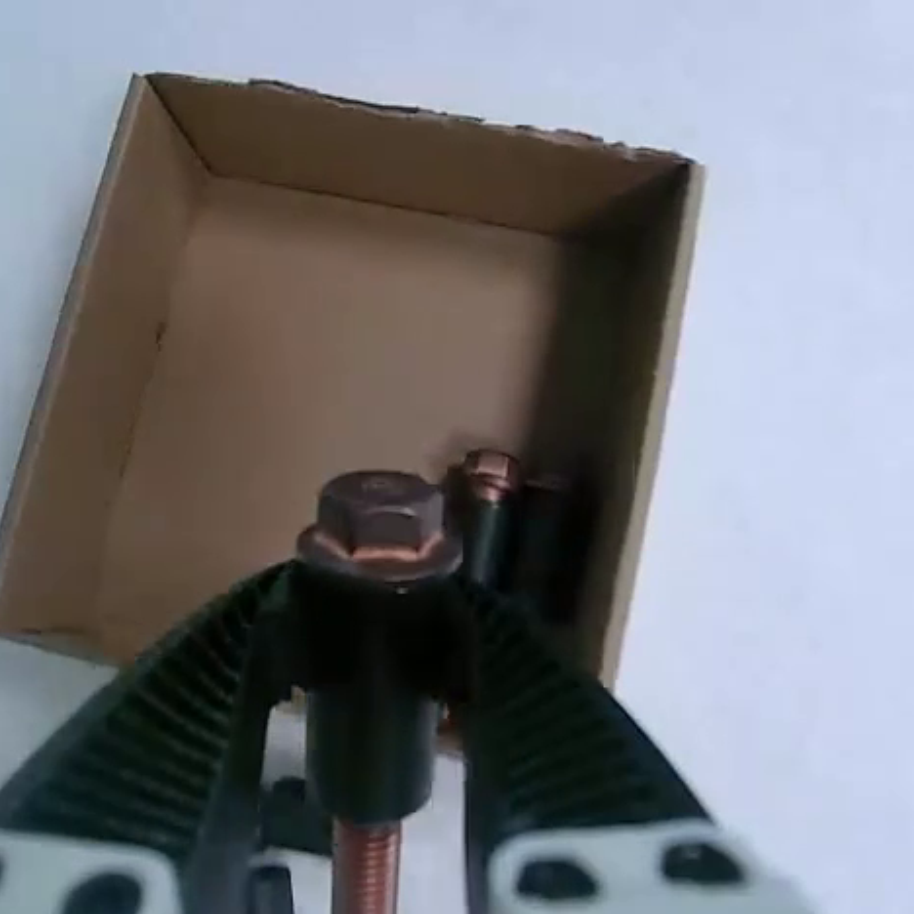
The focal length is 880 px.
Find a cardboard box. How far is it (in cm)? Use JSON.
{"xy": [114, 373], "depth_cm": 25.3}
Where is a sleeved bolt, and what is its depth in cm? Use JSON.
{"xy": [377, 524], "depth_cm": 11.9}
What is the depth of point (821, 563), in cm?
24.5
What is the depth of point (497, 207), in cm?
26.4
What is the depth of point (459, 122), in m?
0.23
